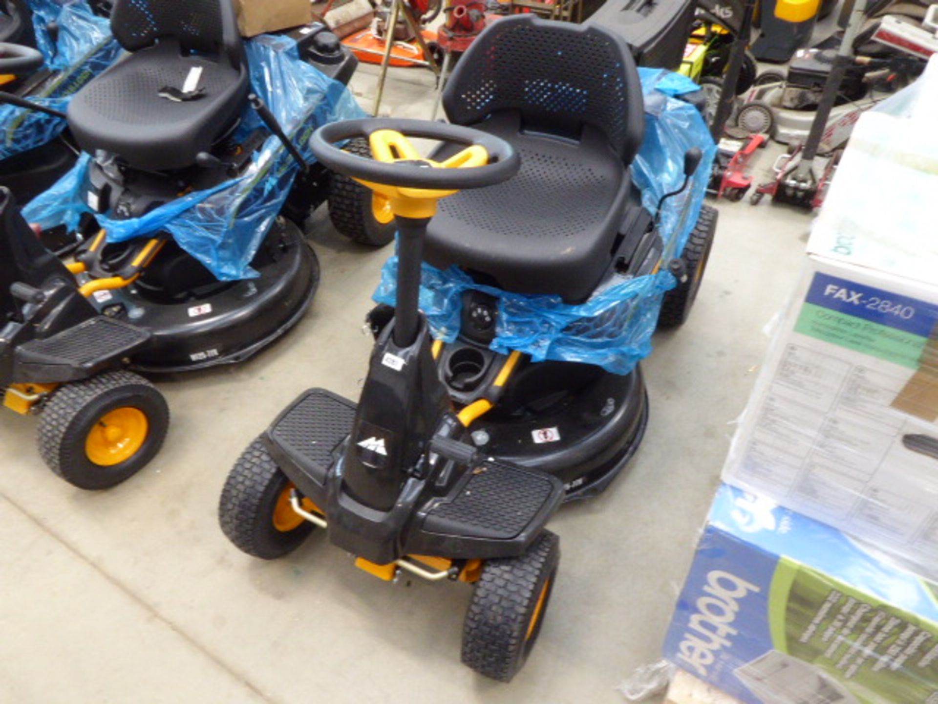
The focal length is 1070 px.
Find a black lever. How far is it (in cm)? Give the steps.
Pixel: (277, 129)
Opposite edges: (250, 94), (308, 171)
Span in pixels = sqrt((308 - 250)**2 + (171 - 94)**2) = 96 px
Physical span ~ 23.8 cm
Depth = focal length * physical span / span in pixels = 1070 * 23.8 / 96 = 265.3 cm
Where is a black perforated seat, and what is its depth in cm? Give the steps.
Pixel: (556, 150)
Opposite edges: (522, 291), (562, 23)
Span in pixels = sqrt((562 - 522)**2 + (291 - 23)**2) = 271 px
Physical span ~ 58.0 cm
Depth = focal length * physical span / span in pixels = 1070 * 58.0 / 271 = 229.0 cm
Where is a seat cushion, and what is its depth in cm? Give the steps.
Pixel: (537, 217)
Opposite edges: (432, 264), (627, 176)
Span in pixels = sqrt((627 - 432)**2 + (264 - 176)**2) = 214 px
Physical span ~ 45.0 cm
Depth = focal length * physical span / span in pixels = 1070 * 45.0 / 214 = 225.0 cm
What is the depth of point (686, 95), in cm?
255.0
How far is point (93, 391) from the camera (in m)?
2.318
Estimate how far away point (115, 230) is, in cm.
254.9
